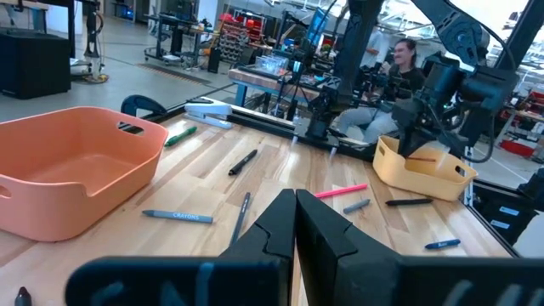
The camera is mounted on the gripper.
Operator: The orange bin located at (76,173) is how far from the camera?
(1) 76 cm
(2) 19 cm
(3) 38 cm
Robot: (3)
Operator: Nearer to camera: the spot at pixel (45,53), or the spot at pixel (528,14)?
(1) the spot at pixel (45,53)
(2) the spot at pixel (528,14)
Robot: (2)
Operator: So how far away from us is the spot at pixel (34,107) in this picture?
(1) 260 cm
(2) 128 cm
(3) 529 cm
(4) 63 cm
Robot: (1)
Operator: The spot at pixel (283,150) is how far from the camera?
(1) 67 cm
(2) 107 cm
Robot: (1)
